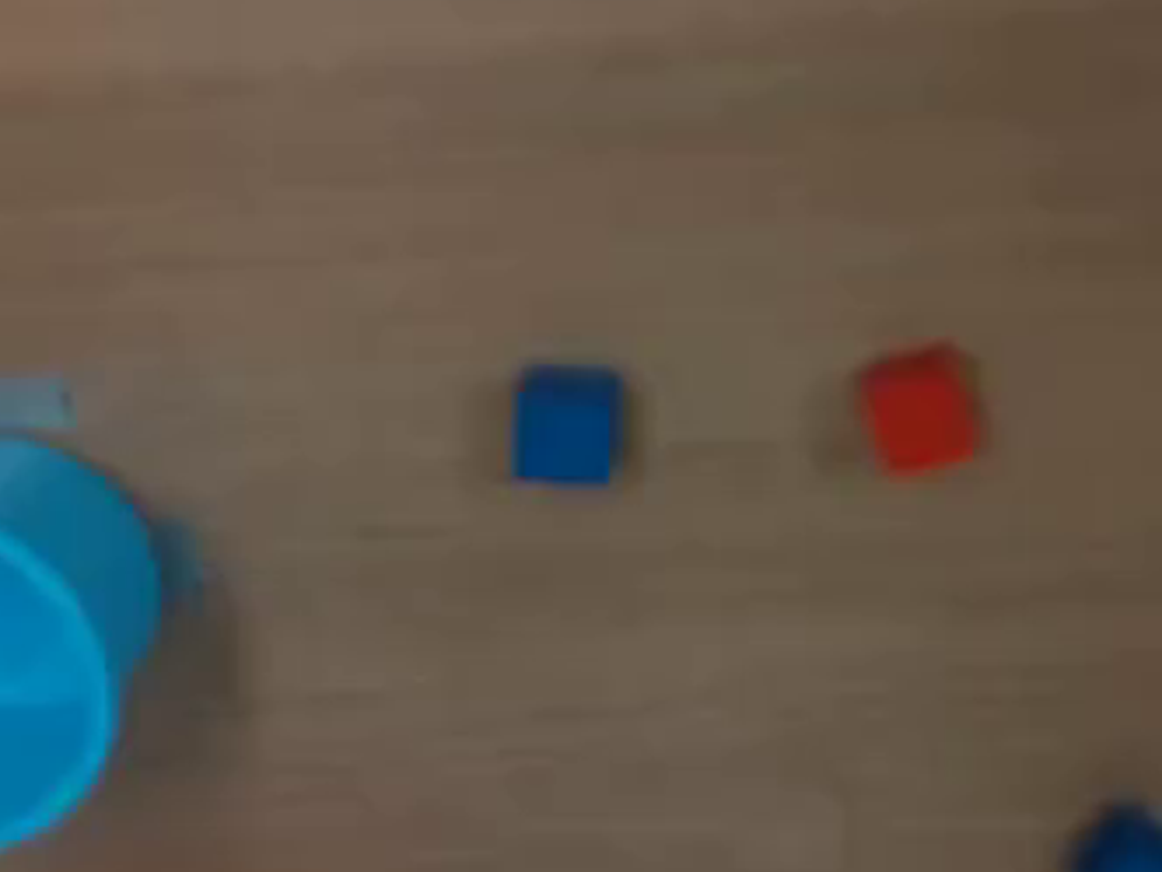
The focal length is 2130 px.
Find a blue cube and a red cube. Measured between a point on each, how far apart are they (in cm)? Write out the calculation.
Blue cube: at (568, 404), depth ≈ 55.6 cm
Red cube: at (918, 393), depth ≈ 55.0 cm
Offset across the image ≈ 9.1 cm
Depth offset = 55.6 - 55.0 = 0.6 cm
Straight-line distance = sqrt(offset across the image^2 + depth offset^2) = sqrt(9.1^2 + 0.6^2) = 9.1 cm
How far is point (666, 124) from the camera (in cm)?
55.7
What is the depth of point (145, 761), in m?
0.63
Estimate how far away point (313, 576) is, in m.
0.61
